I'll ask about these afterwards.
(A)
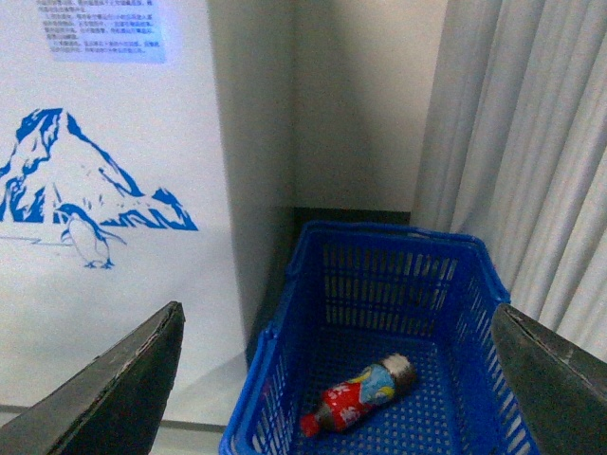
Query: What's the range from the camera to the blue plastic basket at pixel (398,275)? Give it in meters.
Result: 0.713 meters
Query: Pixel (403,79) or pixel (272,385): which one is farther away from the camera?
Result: Pixel (403,79)
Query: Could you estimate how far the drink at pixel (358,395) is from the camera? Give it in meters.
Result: 0.622 meters
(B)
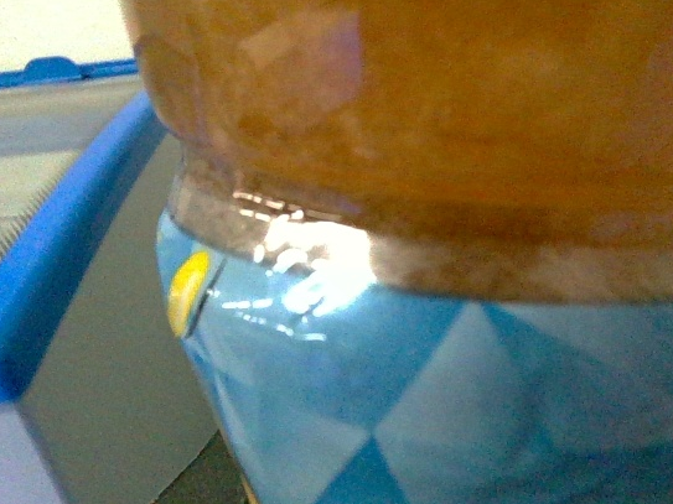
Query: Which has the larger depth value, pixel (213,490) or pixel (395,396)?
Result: Pixel (395,396)
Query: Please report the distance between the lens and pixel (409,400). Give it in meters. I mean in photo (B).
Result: 0.152 meters
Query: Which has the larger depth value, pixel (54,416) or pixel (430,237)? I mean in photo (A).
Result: Pixel (430,237)
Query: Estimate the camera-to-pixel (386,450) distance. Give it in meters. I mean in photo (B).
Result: 0.140 meters
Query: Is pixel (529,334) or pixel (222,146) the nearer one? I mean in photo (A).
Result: Pixel (529,334)
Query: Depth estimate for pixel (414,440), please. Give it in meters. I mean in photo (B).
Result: 0.140 meters
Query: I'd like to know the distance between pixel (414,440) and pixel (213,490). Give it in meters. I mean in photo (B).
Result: 0.081 meters
